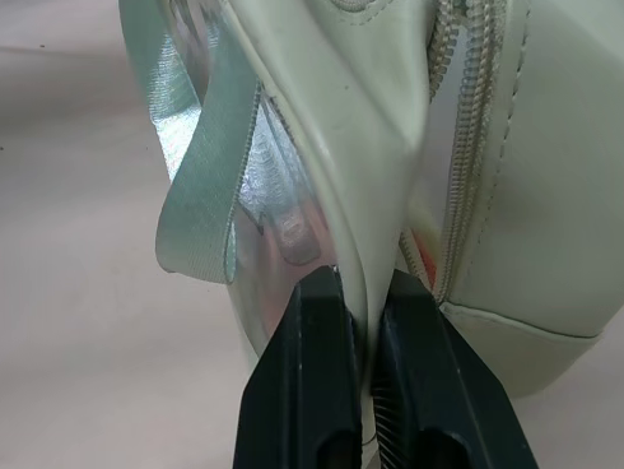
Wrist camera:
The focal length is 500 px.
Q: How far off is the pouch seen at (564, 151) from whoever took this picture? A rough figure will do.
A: It's roughly 9 centimeters from the lens.
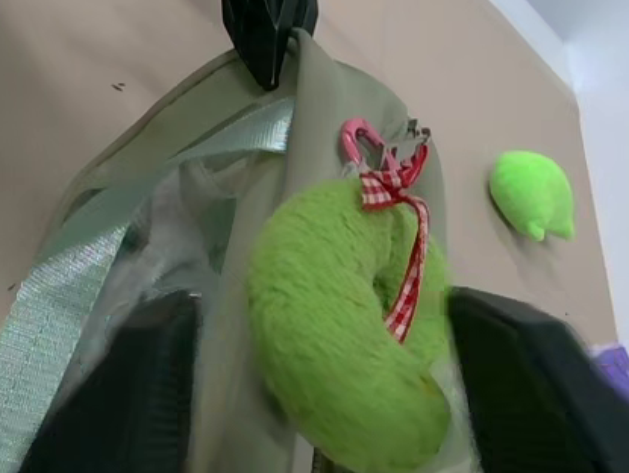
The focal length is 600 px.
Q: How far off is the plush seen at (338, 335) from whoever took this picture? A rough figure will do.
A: It's roughly 10 centimeters from the lens.
